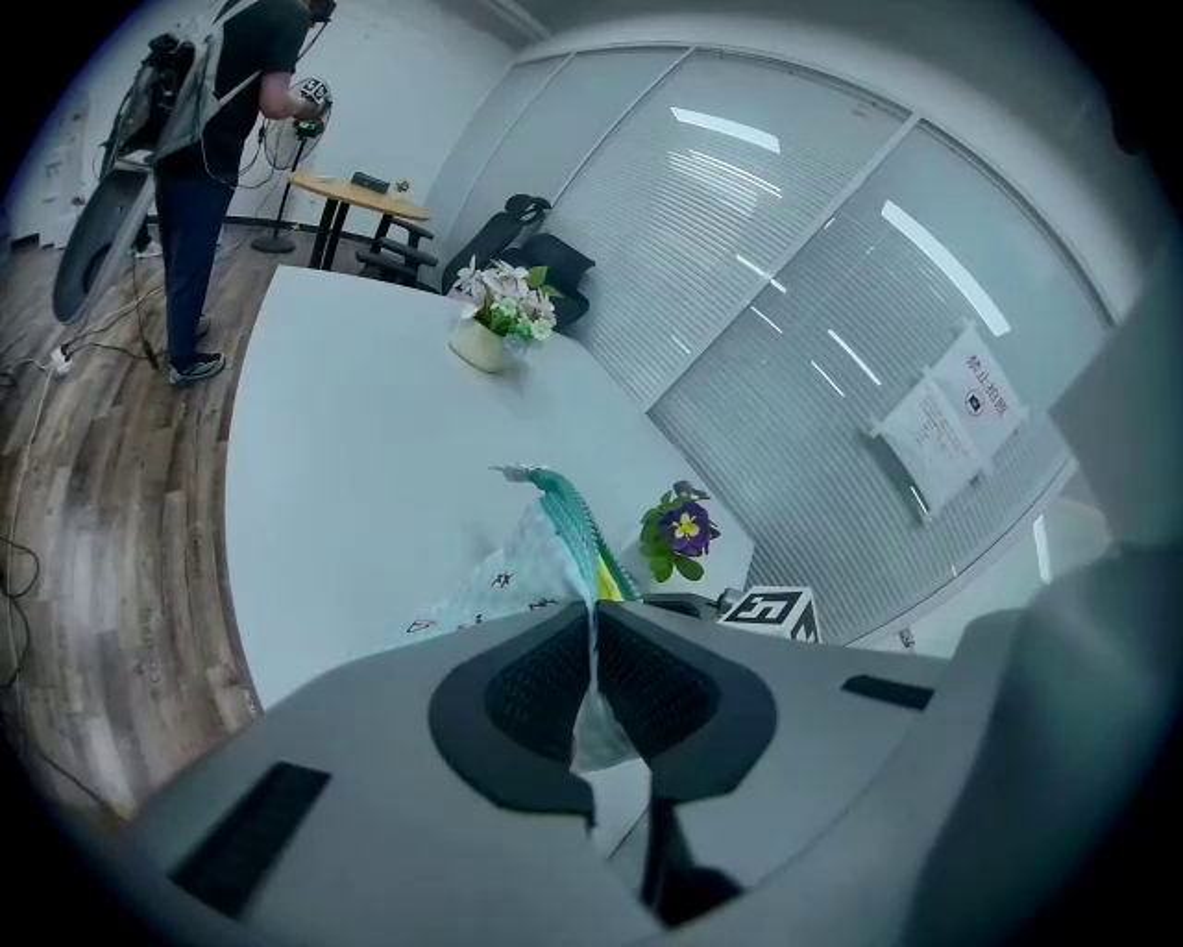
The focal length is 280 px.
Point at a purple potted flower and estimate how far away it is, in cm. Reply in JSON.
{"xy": [679, 531], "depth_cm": 31.5}
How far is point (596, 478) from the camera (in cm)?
51.0
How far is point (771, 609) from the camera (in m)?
0.182
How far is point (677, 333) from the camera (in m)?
0.880
